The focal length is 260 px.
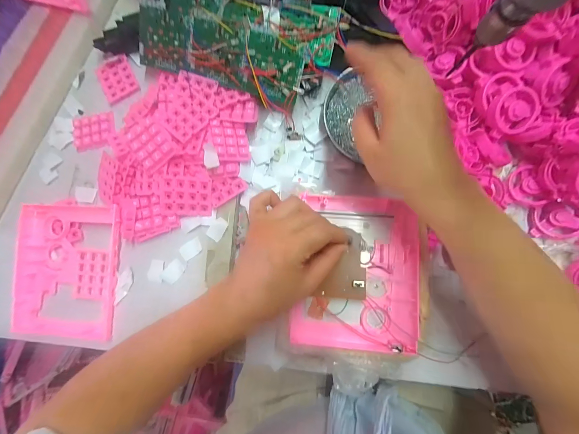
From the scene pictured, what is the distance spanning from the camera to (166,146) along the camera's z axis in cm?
31.6

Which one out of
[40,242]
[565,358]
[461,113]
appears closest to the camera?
[565,358]

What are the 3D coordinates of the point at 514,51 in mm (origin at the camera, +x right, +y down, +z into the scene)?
(246, -180, 288)

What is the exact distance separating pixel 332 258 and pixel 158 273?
0.23m

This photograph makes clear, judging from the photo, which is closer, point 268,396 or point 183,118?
point 183,118

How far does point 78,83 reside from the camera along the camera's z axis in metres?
0.39

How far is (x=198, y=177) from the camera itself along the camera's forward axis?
0.33m

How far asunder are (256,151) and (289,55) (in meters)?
0.12

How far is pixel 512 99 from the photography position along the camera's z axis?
0.935 feet

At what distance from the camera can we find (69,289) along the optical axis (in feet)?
1.14

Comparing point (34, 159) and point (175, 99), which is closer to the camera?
point (175, 99)

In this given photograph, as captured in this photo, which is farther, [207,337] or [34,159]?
[34,159]

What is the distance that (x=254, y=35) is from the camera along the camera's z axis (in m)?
0.31

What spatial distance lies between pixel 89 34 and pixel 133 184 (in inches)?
10.05

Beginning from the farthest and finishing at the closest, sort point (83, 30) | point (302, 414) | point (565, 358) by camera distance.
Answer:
1. point (83, 30)
2. point (302, 414)
3. point (565, 358)

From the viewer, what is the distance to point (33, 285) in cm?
34.6

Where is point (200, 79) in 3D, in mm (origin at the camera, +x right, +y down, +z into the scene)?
(-115, -177, 341)

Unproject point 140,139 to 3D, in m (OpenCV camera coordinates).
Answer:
(-0.180, -0.094, 0.321)

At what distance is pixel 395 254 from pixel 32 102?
1.732 ft

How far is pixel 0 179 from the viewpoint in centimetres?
37.0

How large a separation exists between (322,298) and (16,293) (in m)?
0.39

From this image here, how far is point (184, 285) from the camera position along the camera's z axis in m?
0.33

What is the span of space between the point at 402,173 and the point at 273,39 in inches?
9.10
